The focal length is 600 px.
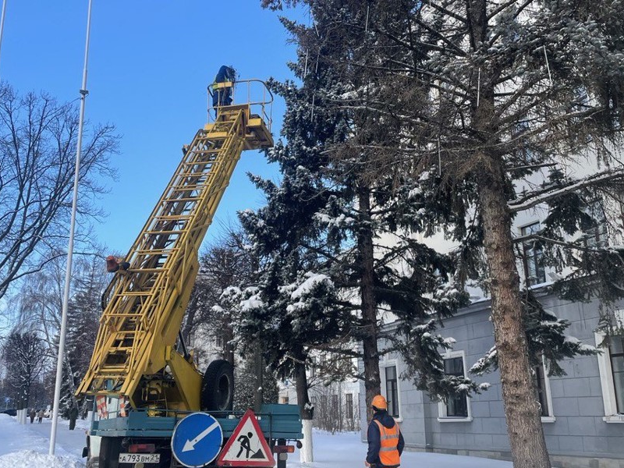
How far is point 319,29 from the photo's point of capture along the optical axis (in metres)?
10.7

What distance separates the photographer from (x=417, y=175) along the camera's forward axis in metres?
9.60

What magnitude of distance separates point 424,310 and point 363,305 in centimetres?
165

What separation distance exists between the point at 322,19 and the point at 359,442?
21.7 metres

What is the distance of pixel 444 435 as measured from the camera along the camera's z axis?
859 inches

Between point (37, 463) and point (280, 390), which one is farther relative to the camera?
point (280, 390)

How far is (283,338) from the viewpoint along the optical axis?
13.3 m

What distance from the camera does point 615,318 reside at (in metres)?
13.3

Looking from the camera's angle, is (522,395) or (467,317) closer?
(522,395)

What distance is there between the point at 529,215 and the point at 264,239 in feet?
29.7

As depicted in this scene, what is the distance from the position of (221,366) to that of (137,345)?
88.0 inches

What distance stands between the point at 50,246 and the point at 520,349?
20318 millimetres

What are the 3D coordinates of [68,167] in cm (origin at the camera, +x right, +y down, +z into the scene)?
(-992, -271, 2429)

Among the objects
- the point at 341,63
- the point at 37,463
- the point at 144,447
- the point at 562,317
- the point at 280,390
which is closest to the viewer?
the point at 144,447

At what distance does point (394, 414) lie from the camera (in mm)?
25476

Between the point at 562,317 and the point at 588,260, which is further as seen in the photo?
the point at 562,317

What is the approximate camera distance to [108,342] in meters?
9.35

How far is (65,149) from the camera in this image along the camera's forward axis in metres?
24.4

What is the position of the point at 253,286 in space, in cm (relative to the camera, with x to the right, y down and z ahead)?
(-135, 122, 1387)

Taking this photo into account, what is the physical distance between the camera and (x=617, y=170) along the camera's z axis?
910 centimetres

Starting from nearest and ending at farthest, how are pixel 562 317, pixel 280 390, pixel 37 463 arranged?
1. pixel 37 463
2. pixel 562 317
3. pixel 280 390

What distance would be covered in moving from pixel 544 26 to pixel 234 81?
788 cm

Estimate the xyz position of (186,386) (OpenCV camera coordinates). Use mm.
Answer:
(-2175, 2632, 10322)
